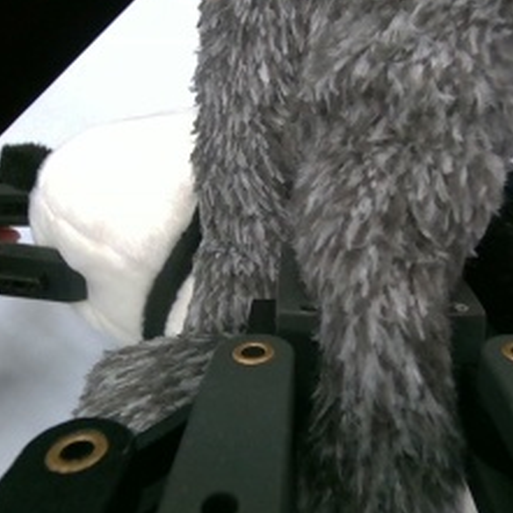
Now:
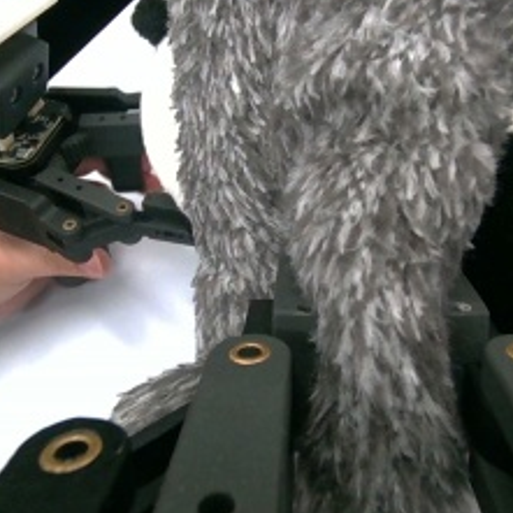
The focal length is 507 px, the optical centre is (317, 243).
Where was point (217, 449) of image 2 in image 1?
on the gripper
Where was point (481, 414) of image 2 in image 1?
on the gripper
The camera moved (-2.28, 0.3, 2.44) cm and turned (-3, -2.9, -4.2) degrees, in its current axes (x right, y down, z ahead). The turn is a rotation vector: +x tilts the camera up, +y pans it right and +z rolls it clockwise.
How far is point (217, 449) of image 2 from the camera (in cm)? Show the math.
Same point in image 1: it moves with the camera, so can't triangulate
Depth by eye ≈ 5.5 cm
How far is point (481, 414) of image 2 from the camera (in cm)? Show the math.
Same point in image 1: it moves with the camera, so can't triangulate
Depth by eye ≈ 7.4 cm
